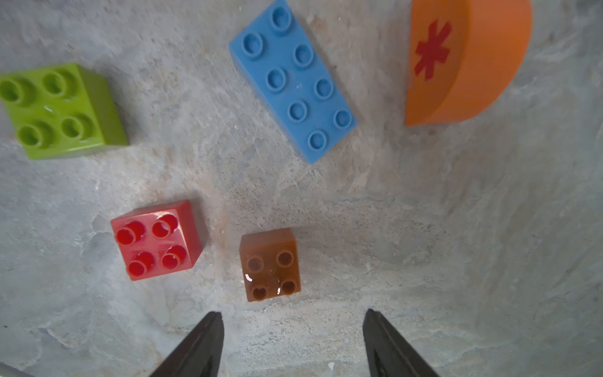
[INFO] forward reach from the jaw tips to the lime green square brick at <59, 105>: 3.6 cm.
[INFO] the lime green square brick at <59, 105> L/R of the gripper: Left.
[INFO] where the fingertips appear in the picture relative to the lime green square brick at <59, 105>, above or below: Below.
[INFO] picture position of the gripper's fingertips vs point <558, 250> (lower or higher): Lower.
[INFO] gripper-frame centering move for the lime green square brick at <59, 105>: Left 10.2 cm, up 8.1 cm.
